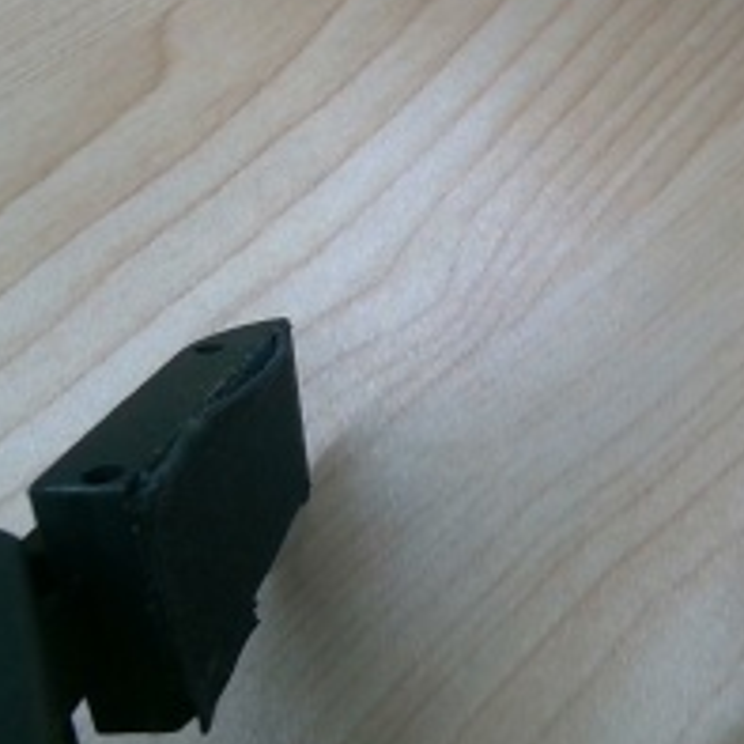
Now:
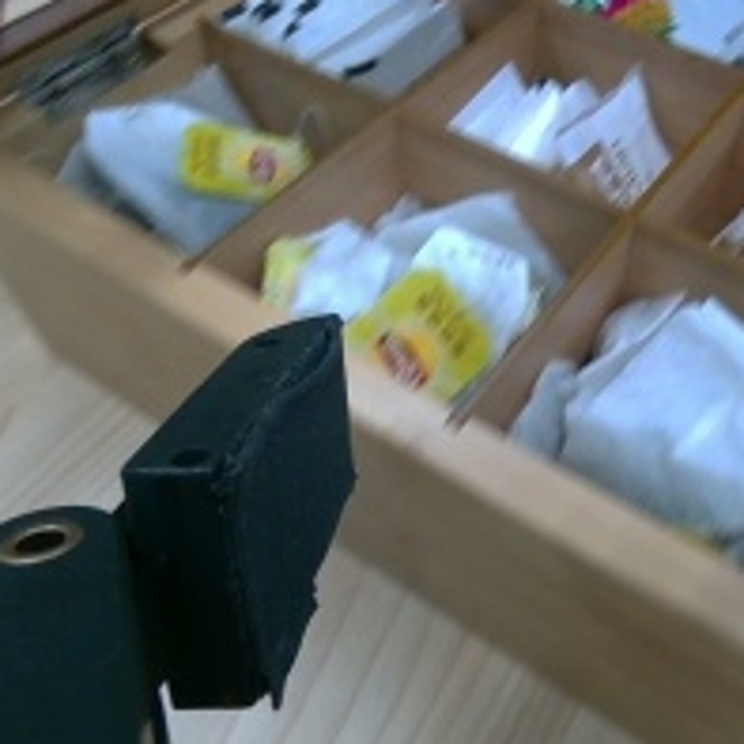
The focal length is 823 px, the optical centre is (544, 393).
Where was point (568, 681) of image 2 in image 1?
out of view
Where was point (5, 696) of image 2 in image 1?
on the gripper
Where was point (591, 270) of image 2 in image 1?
out of view
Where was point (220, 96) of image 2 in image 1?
out of view
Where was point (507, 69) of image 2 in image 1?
out of view
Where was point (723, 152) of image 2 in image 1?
out of view
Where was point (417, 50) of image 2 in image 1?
out of view
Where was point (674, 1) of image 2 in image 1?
out of view
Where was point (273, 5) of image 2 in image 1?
out of view
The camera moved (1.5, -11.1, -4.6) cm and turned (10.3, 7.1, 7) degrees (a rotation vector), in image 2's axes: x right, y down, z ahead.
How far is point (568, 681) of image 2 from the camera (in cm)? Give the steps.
Same point in image 1: out of view, so can't triangulate
Depth by eye ≈ 18.8 cm
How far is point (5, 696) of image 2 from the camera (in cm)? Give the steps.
Same point in image 1: it moves with the camera, so can't triangulate
Depth by eye ≈ 5.3 cm
